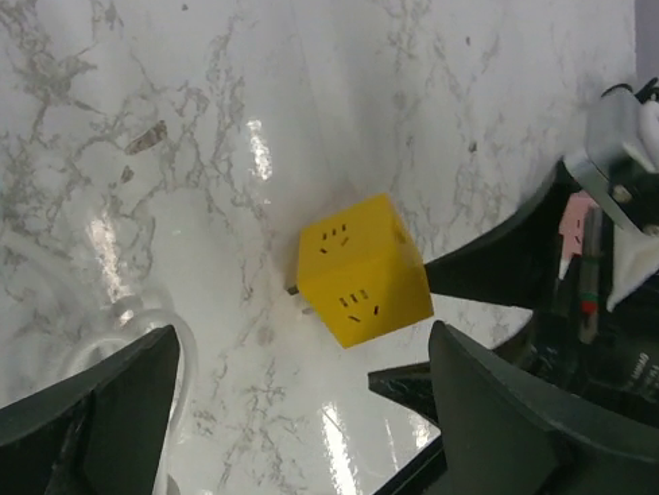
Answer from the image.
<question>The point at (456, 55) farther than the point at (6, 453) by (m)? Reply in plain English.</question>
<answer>The point at (456, 55) is farther by 0.364 m.</answer>
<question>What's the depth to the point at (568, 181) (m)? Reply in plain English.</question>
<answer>About 0.271 m from the camera.</answer>
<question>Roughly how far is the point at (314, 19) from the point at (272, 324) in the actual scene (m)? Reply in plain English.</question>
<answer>I get 0.190 m.</answer>
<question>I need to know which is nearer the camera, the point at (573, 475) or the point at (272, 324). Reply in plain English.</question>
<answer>It looks like the point at (573, 475) is nearer.</answer>
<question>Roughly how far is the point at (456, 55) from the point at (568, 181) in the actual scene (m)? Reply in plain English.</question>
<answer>Best guess: 0.195 m.</answer>
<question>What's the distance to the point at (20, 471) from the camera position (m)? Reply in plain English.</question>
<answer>Looks like 0.065 m.</answer>
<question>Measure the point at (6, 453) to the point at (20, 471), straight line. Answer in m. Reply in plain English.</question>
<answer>Roughly 0.004 m.</answer>
